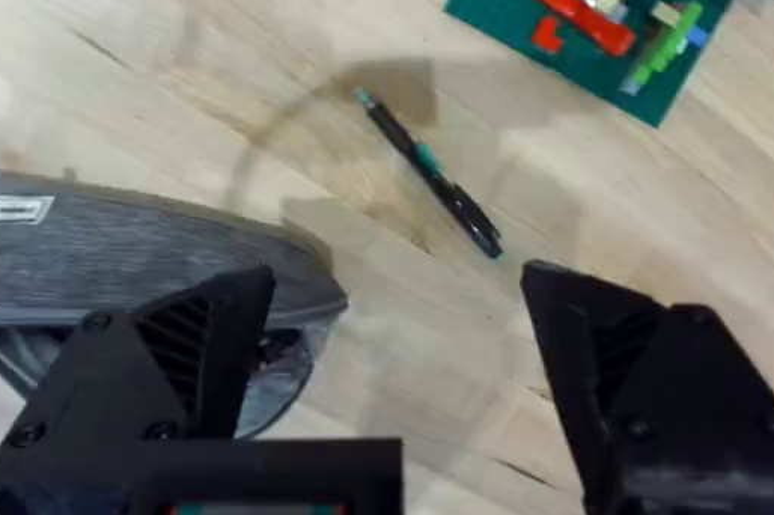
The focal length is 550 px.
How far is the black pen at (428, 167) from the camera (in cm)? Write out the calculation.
Physical span: about 13.6 cm
Endpoints: (362, 89), (500, 252)
Apparent span = sqrt((500 - 362)^2 + (252 - 89)^2) = 214 px
Depth = focal length * physical span / apparent span = 550 * 13.6 / 214 = 35.0 cm
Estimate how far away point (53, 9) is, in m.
0.309
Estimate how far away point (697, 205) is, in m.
0.377
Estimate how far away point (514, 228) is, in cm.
36.8
